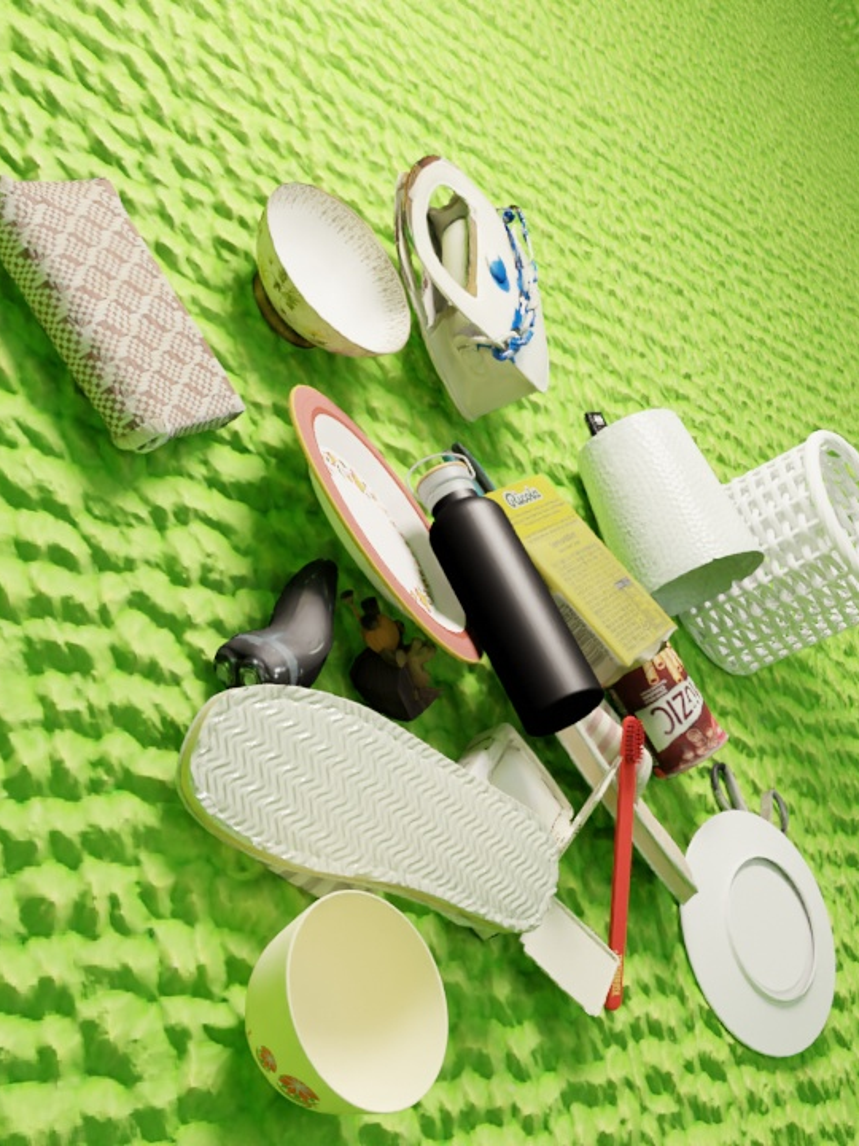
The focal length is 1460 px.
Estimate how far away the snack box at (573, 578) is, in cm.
115.8
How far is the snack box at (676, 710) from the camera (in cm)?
124.3
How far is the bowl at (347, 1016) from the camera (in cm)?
79.1
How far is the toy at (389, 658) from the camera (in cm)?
97.8
